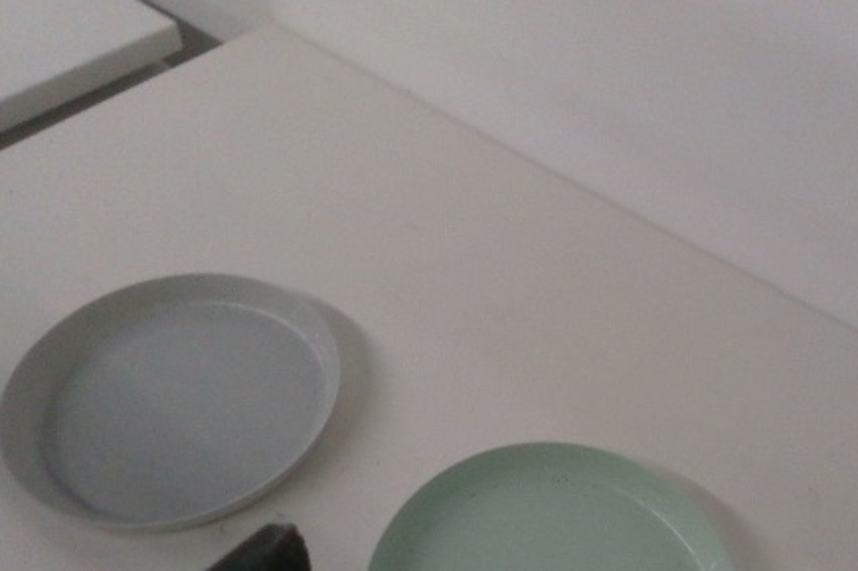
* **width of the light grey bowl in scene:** 186 millimeters
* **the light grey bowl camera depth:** 532 millimeters
